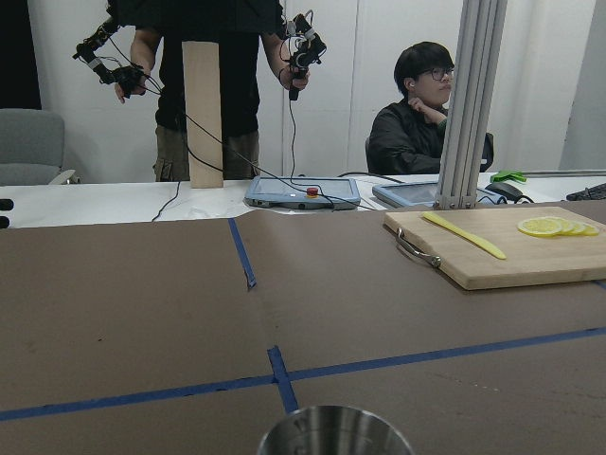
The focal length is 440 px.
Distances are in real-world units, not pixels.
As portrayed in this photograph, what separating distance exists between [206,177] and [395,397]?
1.047m

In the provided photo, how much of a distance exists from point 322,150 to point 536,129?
1241mm

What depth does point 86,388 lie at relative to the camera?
1.067 feet

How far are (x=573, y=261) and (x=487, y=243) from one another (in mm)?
100

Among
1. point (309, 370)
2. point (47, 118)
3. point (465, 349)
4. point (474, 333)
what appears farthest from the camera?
point (47, 118)

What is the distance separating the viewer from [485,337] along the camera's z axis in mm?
404

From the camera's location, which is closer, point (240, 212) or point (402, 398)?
point (402, 398)

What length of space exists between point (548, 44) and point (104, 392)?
278.8 centimetres

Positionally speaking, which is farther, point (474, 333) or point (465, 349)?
point (474, 333)

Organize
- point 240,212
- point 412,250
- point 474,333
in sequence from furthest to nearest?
point 240,212 > point 412,250 > point 474,333

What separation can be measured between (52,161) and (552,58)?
2618 millimetres

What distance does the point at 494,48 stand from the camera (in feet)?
2.274

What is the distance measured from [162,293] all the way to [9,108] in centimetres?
203.3

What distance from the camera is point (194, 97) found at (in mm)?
1198

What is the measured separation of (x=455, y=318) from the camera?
0.435m

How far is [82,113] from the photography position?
2331mm

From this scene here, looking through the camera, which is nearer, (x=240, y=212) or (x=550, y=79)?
(x=240, y=212)

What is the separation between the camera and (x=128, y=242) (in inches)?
23.47

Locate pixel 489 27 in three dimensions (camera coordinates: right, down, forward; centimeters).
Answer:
(28.6, -31.3, 67.8)

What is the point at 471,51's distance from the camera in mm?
686

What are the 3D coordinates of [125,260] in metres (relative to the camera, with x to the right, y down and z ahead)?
(-0.219, 0.037, 0.542)

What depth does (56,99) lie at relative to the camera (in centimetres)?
228.5

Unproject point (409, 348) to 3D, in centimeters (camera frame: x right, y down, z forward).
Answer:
(9.3, 10.4, 38.6)
